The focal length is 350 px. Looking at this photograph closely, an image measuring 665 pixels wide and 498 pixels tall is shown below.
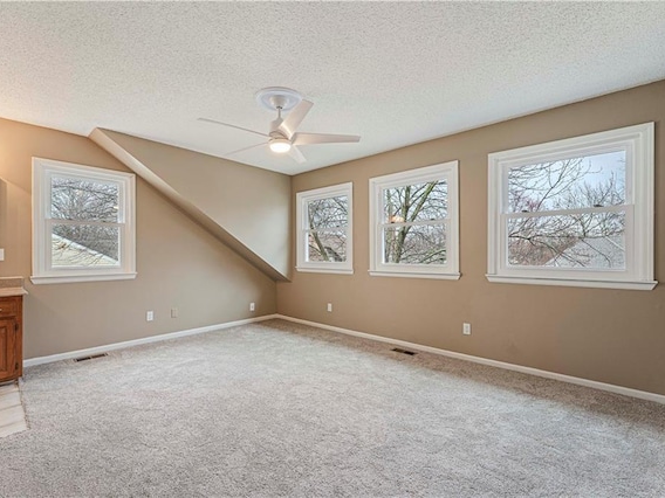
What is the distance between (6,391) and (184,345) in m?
1.76

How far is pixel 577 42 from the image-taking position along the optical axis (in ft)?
7.70

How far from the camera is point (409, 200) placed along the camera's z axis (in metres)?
4.68

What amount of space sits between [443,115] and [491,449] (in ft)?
9.72

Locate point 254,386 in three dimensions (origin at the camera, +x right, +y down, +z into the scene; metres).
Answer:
(-0.73, 1.27, 3.18)

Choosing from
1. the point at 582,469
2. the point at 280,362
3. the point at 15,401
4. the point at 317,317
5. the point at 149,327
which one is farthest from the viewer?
the point at 317,317

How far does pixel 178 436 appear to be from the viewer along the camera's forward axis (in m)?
2.29

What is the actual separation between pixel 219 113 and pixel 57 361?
325 centimetres

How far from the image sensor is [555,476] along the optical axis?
1.98 m

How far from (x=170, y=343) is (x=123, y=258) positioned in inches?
49.7

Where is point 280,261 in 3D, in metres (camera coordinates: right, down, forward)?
(-0.90, 0.21, 5.85)

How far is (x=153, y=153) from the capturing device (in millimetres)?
4220

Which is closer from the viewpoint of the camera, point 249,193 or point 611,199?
point 611,199

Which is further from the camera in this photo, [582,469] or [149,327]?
[149,327]

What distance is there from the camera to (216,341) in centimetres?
464

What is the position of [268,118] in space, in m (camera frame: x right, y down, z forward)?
(-0.66, -1.33, 3.52)

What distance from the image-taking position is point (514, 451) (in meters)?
2.21

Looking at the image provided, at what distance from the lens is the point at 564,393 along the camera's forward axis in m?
3.09

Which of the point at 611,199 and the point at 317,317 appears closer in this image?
the point at 611,199

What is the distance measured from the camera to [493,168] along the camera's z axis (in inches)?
151

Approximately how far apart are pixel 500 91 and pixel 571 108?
2.80 feet

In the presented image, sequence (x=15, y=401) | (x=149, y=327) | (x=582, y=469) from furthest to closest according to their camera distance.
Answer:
(x=149, y=327)
(x=15, y=401)
(x=582, y=469)

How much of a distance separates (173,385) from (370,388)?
1815 millimetres
